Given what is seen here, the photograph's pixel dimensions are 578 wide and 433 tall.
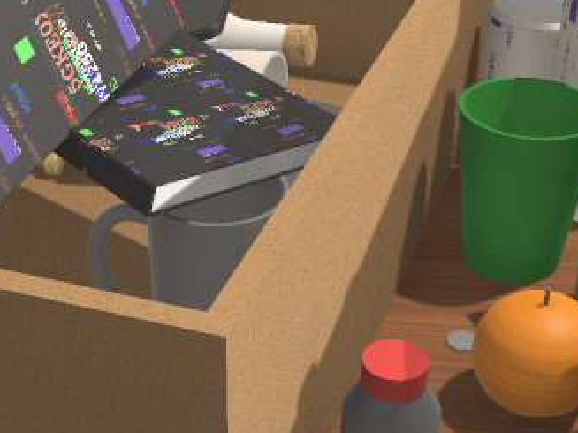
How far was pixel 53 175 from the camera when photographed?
0.849 metres

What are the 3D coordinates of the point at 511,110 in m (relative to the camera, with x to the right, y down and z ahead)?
(0.142, -0.067, 0.756)

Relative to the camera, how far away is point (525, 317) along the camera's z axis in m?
0.605

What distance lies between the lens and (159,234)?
0.602 meters

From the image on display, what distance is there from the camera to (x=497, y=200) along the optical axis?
27.93 inches

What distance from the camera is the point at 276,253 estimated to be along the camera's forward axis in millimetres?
454

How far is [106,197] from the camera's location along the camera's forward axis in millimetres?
824

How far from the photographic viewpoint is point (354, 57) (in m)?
0.993

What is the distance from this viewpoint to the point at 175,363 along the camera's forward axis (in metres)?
0.421

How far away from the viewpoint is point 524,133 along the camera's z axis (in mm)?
762

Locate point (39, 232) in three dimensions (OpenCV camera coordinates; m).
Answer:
(-0.168, 0.011, 0.782)
